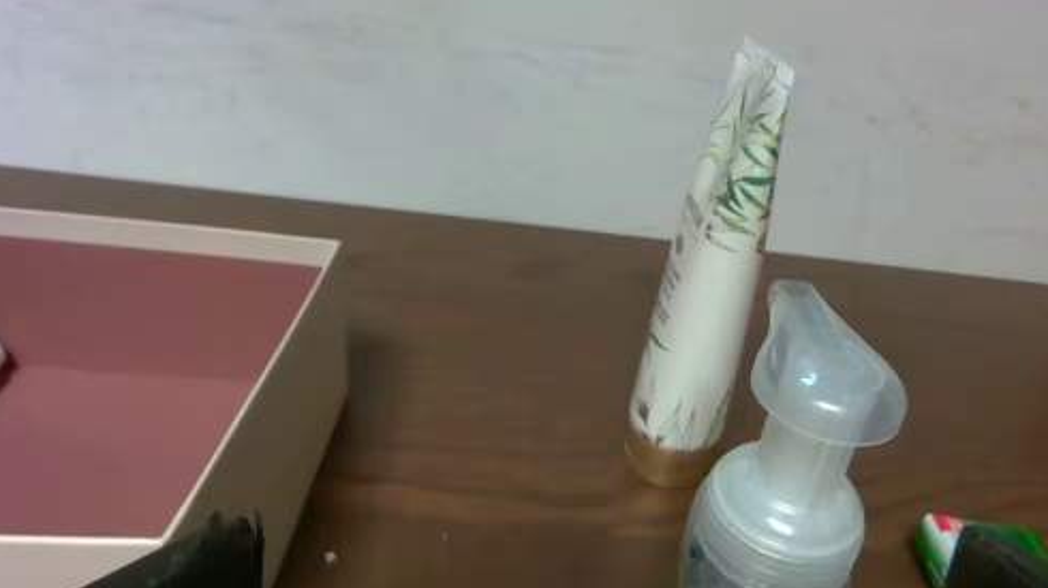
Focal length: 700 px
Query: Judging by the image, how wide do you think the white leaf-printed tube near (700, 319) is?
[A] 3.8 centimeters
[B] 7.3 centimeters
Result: [A] 3.8 centimeters
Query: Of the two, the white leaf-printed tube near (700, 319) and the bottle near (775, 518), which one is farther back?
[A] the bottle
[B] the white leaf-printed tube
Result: [B] the white leaf-printed tube
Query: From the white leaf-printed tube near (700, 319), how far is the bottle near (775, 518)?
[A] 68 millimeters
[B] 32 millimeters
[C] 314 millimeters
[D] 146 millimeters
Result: [D] 146 millimeters
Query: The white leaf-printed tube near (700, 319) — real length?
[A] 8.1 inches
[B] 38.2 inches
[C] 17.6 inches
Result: [A] 8.1 inches
